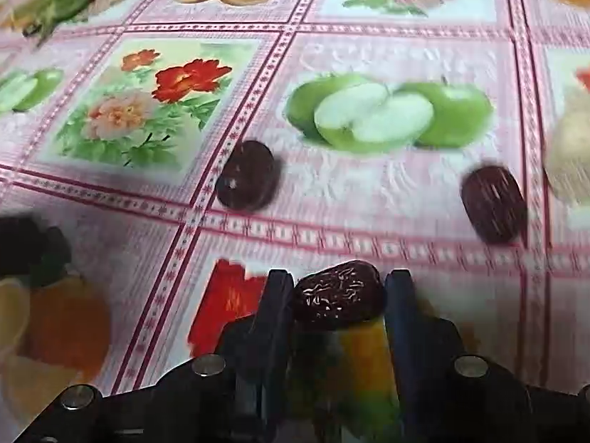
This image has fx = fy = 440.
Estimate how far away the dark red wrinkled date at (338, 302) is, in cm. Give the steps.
Real size ≈ 1.9 cm
Edge pixels: (330, 267), (345, 329)
Apparent size = √((345 − 330)² + (329 − 267)²) = 64 px
Depth = focal length × real size / apparent size = 440 × 1.9 / 64 = 13.1 cm
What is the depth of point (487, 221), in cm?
12.8
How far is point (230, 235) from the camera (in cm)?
15.2
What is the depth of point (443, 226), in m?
0.142
